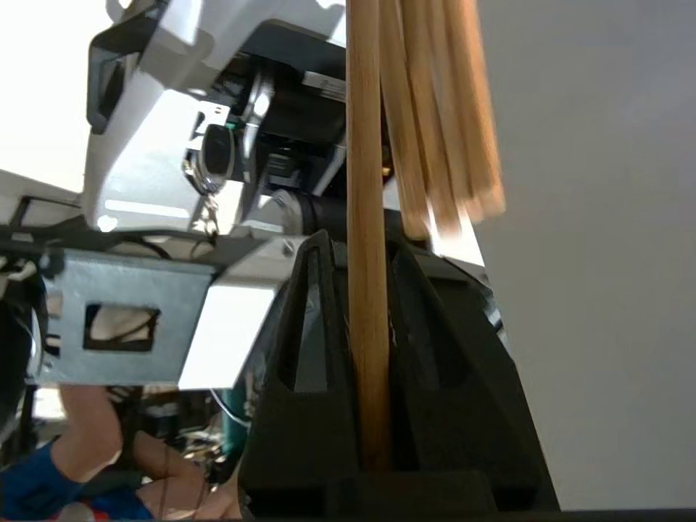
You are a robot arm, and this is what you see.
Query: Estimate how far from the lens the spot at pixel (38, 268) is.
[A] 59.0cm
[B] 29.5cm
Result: B
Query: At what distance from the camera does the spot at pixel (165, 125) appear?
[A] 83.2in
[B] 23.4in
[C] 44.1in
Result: B
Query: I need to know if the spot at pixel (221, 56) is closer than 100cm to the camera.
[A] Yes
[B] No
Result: A
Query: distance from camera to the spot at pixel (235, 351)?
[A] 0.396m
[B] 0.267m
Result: A
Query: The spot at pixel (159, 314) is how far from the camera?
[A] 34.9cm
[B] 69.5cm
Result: A
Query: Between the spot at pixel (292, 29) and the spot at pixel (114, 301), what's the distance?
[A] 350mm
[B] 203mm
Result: A
